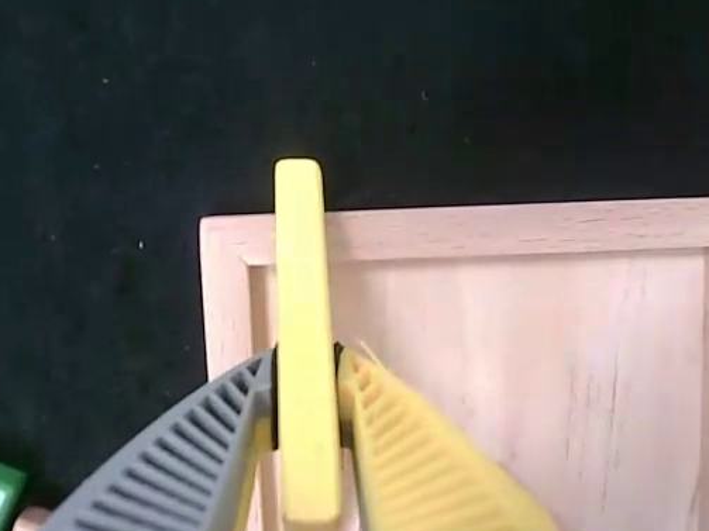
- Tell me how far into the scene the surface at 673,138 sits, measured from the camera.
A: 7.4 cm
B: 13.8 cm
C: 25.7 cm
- B
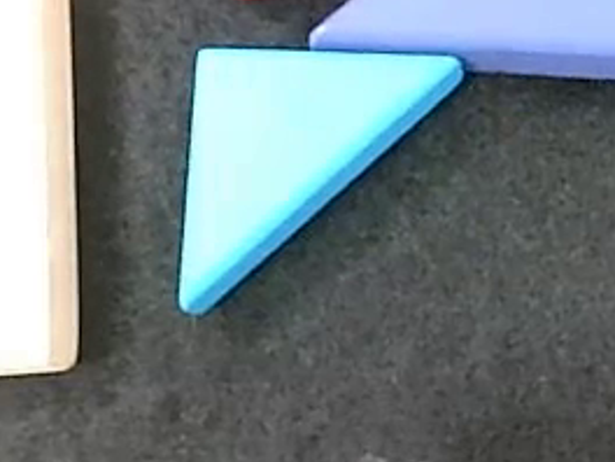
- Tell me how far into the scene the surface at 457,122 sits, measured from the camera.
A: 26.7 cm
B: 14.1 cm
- B
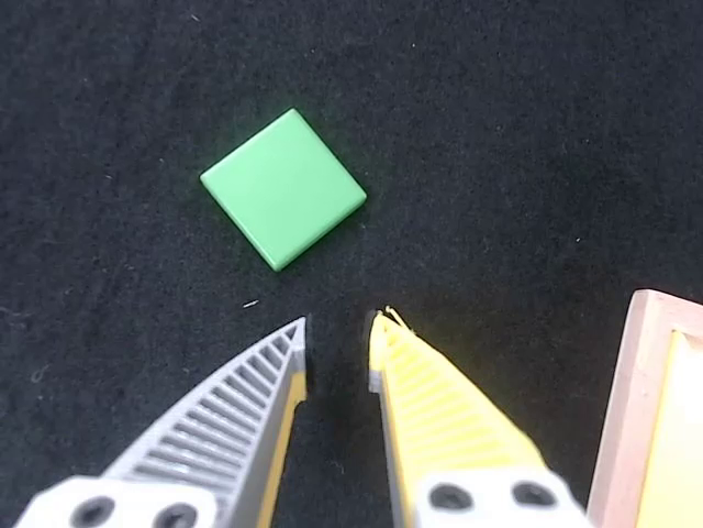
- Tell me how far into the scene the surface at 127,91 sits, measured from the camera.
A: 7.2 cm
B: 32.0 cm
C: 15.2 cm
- C
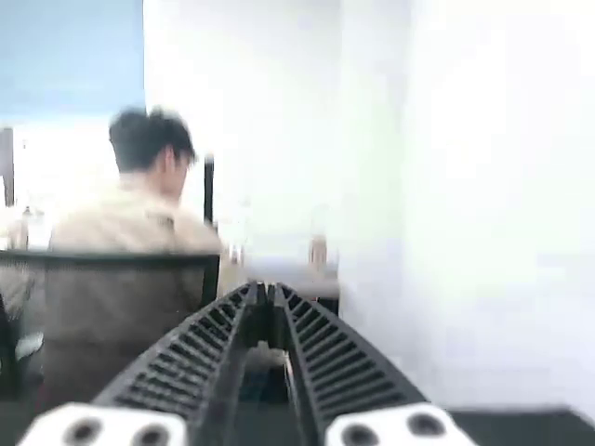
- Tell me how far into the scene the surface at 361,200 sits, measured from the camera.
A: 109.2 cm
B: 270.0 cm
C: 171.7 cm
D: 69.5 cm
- A
